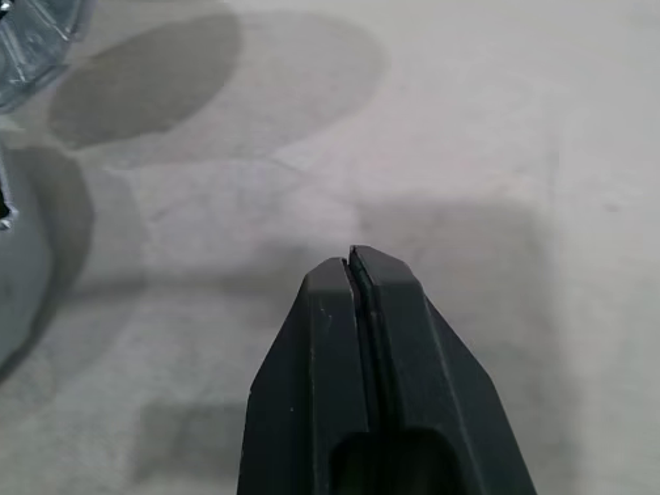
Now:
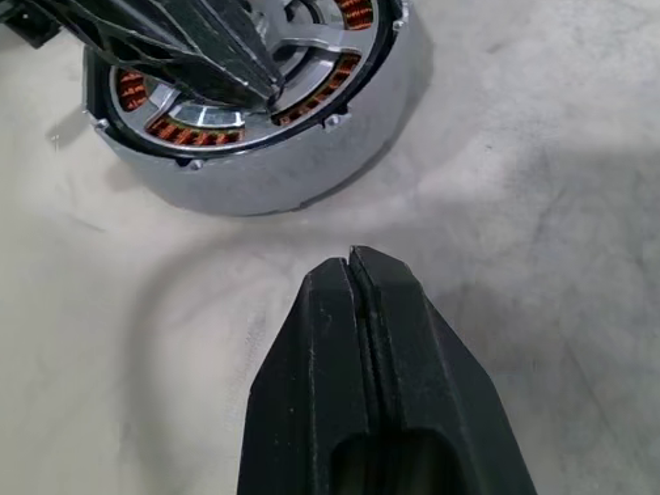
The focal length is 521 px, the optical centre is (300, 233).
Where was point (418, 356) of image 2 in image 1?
on the gripper
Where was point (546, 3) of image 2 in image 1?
[213, 163]
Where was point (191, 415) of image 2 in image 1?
out of view
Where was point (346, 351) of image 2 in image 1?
on the gripper
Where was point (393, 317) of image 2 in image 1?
on the gripper
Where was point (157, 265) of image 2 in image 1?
out of view
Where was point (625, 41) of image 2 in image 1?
[282, 203]
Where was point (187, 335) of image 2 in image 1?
out of view
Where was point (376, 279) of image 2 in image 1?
on the gripper
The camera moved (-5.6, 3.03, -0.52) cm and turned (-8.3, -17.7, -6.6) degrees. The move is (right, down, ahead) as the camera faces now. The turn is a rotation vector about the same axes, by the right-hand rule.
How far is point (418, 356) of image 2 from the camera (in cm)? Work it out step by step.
Same point in image 1: it moves with the camera, so can't triangulate
Estimated depth ≈ 6.5 cm
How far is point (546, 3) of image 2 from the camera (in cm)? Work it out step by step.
Same point in image 1: (213, 163)
Lens distortion: small
With the camera's turn undone = (213, 163) rotated by (8.3, 17.7, 6.6) degrees = (388, 83)
Parallax in x = 388 - 546 = -158 px
Pixels from centre = 388 - 300 = 88 px
Depth = (focal length · move right - pixels from centre · move ahead) / parallax = (521 · (-5.6) - 88 · (-0.52)) / (-158) = (-2917.6 - (-45.76)) / (-158) = -2871.84 / (-158) = 18.2 cm
